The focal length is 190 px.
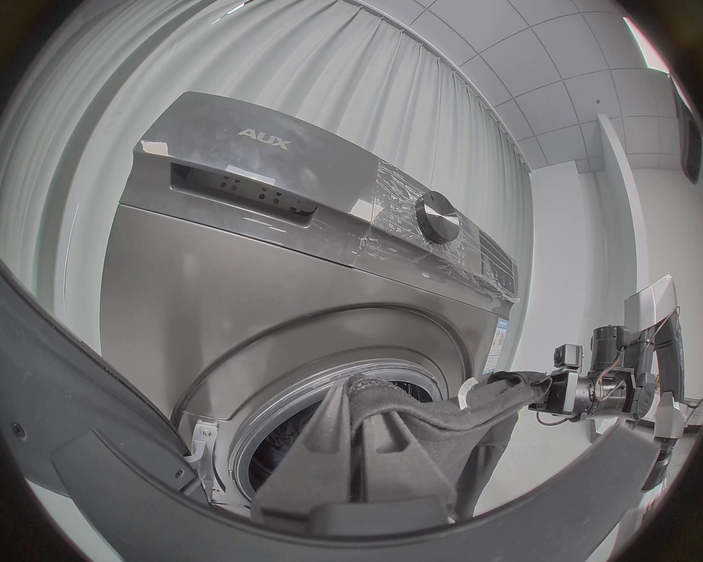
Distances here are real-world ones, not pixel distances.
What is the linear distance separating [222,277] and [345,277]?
98mm

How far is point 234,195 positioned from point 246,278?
0.211ft

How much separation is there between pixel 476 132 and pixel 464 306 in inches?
71.69

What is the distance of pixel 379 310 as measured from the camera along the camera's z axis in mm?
193

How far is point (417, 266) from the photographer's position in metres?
0.195

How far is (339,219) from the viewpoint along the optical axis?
0.500 feet

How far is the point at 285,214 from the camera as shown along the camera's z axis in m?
0.139

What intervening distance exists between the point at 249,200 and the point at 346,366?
6.84 inches

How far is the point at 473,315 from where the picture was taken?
252 mm

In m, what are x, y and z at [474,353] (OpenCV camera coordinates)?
(0.204, 0.122, 0.269)

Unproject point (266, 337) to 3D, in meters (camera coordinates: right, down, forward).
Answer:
(-0.072, 0.049, 0.149)

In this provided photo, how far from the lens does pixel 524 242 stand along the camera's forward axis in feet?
5.257

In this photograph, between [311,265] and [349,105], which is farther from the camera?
[349,105]

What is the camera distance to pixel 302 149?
5.46 inches

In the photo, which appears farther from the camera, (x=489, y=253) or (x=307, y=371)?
(x=489, y=253)

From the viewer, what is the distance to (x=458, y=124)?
1.057 metres

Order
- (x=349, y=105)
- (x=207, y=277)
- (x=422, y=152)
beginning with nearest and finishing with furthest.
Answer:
1. (x=207, y=277)
2. (x=349, y=105)
3. (x=422, y=152)
